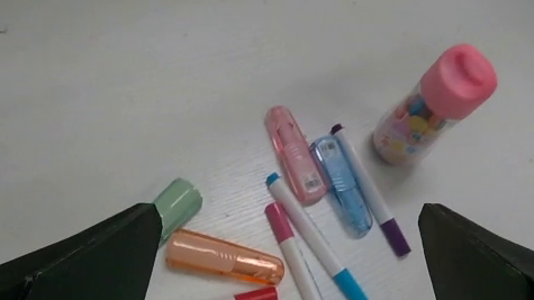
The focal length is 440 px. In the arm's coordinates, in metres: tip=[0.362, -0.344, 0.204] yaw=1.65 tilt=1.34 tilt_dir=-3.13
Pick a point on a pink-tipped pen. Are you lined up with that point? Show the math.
Pink-tipped pen: at (302, 276)
Where the gripper would land, going straight down: (236, 294)
Offset right in the image: about 0.047 m
Offset up in the image: about 0.013 m
Image right, in the arm's axes = (cos(yaw), sin(yaw)) = (cos(1.65), sin(1.65)) = (-0.079, 0.997)
Image up, in the arm's axes = (-sin(yaw), cos(yaw)) = (-0.997, -0.079)
Move = offset right * image right + offset up * image up = 0.047 * (-0.079, 0.997) + 0.013 * (-0.997, -0.079) = (-0.017, 0.046) m
New position = tip + move = (0.362, -0.344) + (-0.017, 0.046) = (0.345, -0.298) m
Distance to move = sqrt((-0.017)^2 + 0.046^2) = 0.049 m
Lined up (within 0.02 m)? 0.049 >= 0.02, so no
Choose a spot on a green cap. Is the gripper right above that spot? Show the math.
Green cap: at (177, 207)
Where the gripper would land, going straight down: (236, 294)
Offset right in the image: about -0.046 m
Offset up in the image: about 0.060 m
Image right, in the arm's axes = (cos(yaw), sin(yaw)) = (cos(1.65), sin(1.65)) = (-0.079, 0.997)
Image up, in the arm's axes = (-sin(yaw), cos(yaw)) = (-0.997, -0.079)
Move = offset right * image right + offset up * image up = -0.046 * (-0.079, 0.997) + 0.060 * (-0.997, -0.079) = (-0.056, -0.051) m
New position = tip + move = (0.362, -0.344) + (-0.056, -0.051) = (0.306, -0.395) m
Distance to move = sqrt((-0.056)^2 + (-0.051)^2) = 0.076 m
Lined up (within 0.02 m)? 0.076 >= 0.02, so no
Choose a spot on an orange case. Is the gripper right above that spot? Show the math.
Orange case: at (224, 257)
Where the gripper would land, going straight down: (236, 294)
Offset right in the image: about -0.011 m
Offset up in the image: about 0.024 m
Image right, in the arm's axes = (cos(yaw), sin(yaw)) = (cos(1.65), sin(1.65)) = (-0.079, 0.997)
Image up, in the arm's axes = (-sin(yaw), cos(yaw)) = (-0.997, -0.079)
Move = offset right * image right + offset up * image up = -0.011 * (-0.079, 0.997) + 0.024 * (-0.997, -0.079) = (-0.023, -0.013) m
New position = tip + move = (0.362, -0.344) + (-0.023, -0.013) = (0.339, -0.357) m
Distance to move = sqrt((-0.023)^2 + (-0.013)^2) = 0.026 m
Lined up (within 0.02 m)? 0.026 >= 0.02, so no
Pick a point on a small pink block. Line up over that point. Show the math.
Small pink block: at (297, 152)
Where the gripper would land, going straight down: (236, 294)
Offset right in the image: about 0.042 m
Offset up in the image: about 0.112 m
Image right, in the arm's axes = (cos(yaw), sin(yaw)) = (cos(1.65), sin(1.65)) = (-0.079, 0.997)
Image up, in the arm's axes = (-sin(yaw), cos(yaw)) = (-0.997, -0.079)
Move = offset right * image right + offset up * image up = 0.042 * (-0.079, 0.997) + 0.112 * (-0.997, -0.079) = (-0.115, 0.033) m
New position = tip + move = (0.362, -0.344) + (-0.115, 0.033) = (0.247, -0.311) m
Distance to move = sqrt((-0.115)^2 + 0.033^2) = 0.120 m
Lined up to begin with (within 0.02 m)? 0.120 >= 0.02, so no
